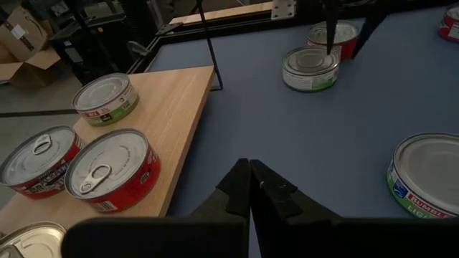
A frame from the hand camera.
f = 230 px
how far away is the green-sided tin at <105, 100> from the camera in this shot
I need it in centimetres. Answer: The camera is 30.9 centimetres from the green-sided tin at <105, 100>.
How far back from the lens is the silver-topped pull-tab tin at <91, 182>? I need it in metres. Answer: The depth is 0.218 metres.
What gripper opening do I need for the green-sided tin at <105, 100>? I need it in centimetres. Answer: Close to 7.7 centimetres.
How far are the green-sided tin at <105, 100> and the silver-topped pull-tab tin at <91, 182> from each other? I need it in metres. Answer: Straight line: 0.132 metres.
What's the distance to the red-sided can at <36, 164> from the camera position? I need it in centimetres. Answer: I'd estimate 25.4 centimetres.
